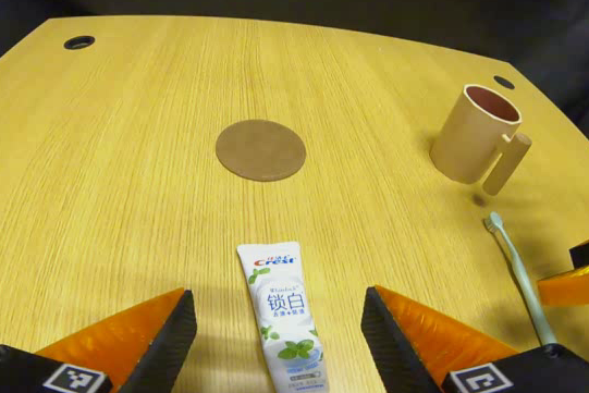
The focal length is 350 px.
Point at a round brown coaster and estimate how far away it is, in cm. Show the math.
Position in the image: (261, 150)
Edge pixels: (216, 139), (304, 161)
Apparent span = √((304 - 216)² + (161 - 139)²) = 91 px
True span ≈ 9.0 cm
Depth = focal length · true span / apparent span = 350 · 9.0 / 91 = 34.6 cm
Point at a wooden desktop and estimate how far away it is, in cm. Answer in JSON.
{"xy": [81, 173], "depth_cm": 28.0}
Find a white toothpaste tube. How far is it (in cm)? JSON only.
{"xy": [286, 330], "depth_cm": 19.3}
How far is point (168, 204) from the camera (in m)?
0.277
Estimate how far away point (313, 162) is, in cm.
34.3
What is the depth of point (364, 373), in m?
0.192
